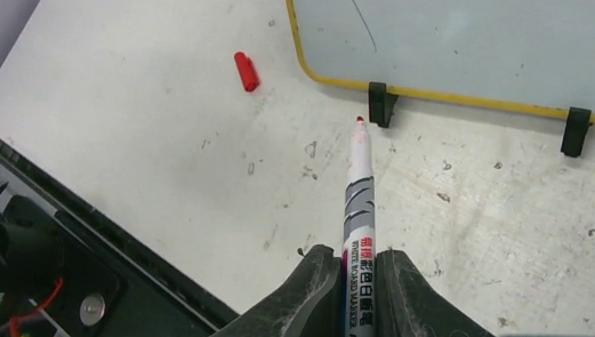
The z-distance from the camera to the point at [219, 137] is 47.4 centimeters.
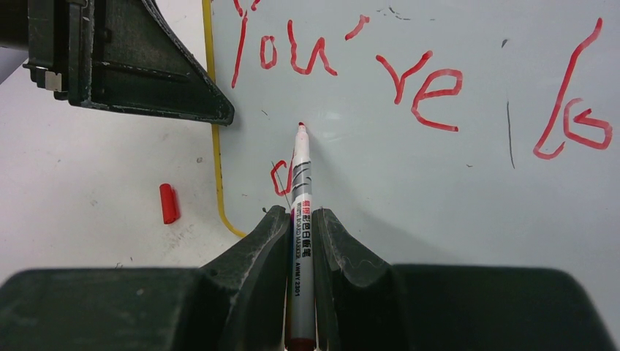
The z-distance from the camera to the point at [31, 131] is 40.4 centimeters.
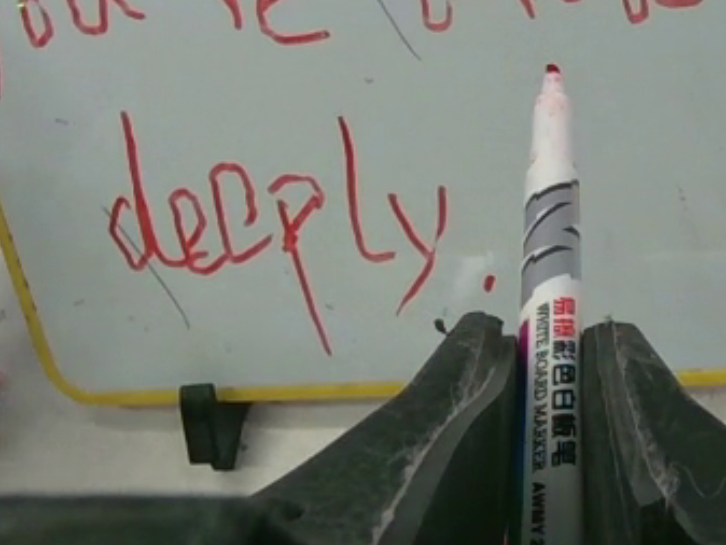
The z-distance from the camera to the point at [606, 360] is 11.3 centimeters.
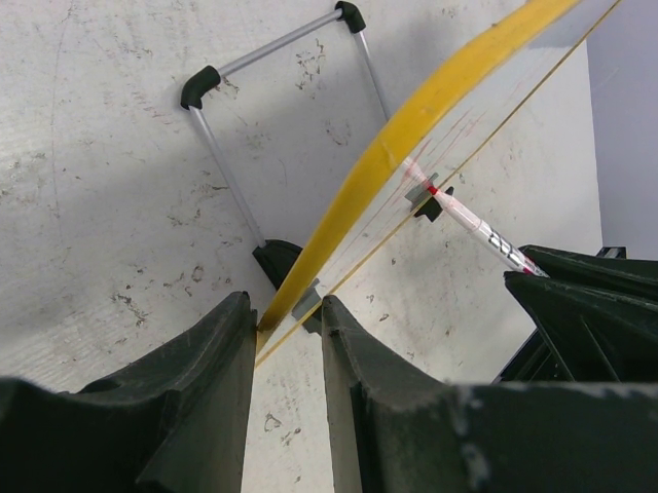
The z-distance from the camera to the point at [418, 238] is 38.1 centimeters.
